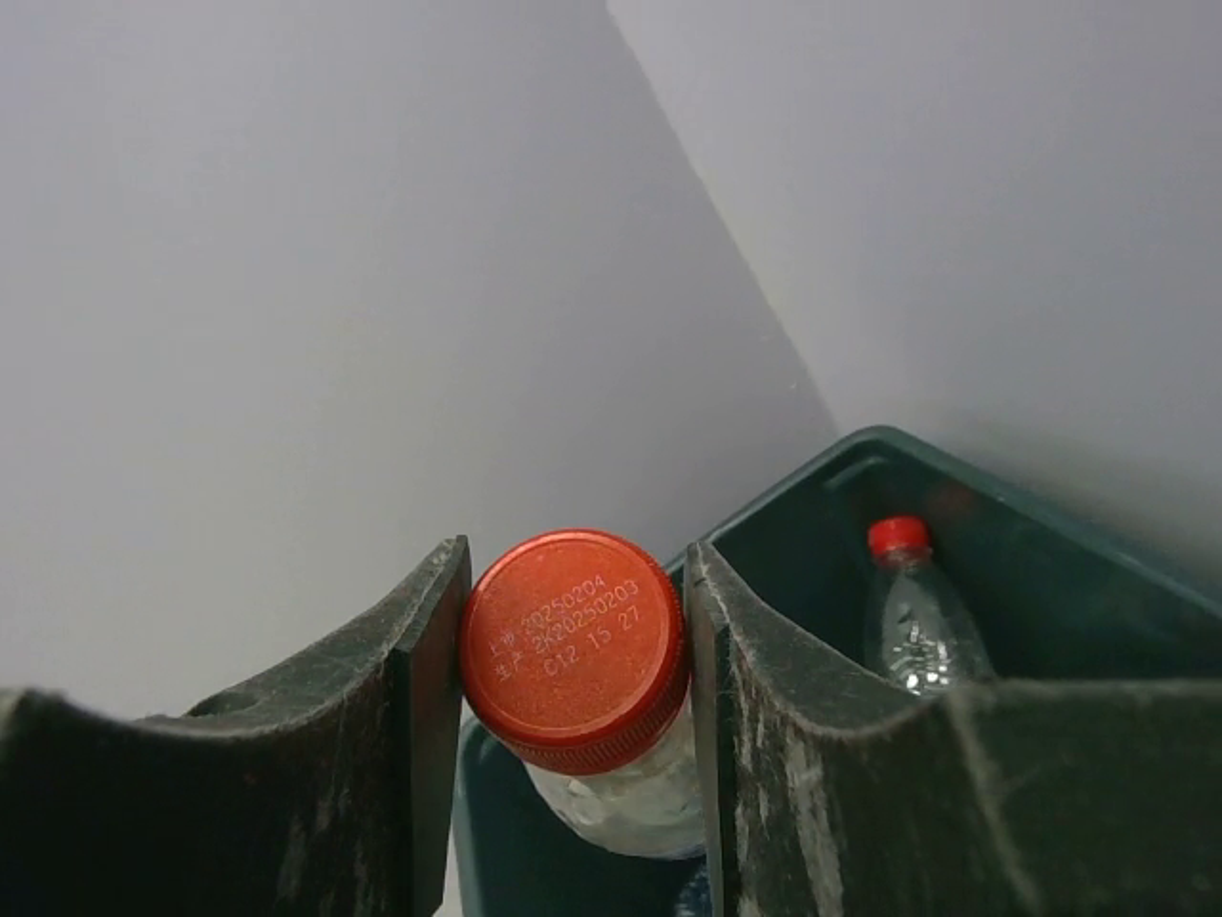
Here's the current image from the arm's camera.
<question>Going sideways from the right border of the picture to the red cap at pixel [569, 639], would the path cross the bottle at pixel [923, 639]'s horizontal position?</question>
<answer>yes</answer>
<question>Moving straight at a fixed speed, which of the red cap at pixel [569, 639] or the bottle at pixel [923, 639] would take the camera fewer seconds to touch?</question>
<answer>the red cap</answer>
<question>Suppose two copies of the bottle at pixel [923, 639] slid sideways at the same speed in opposite directions. Which way, right or left, is the one that exits the photo last going?</question>
<answer>left</answer>
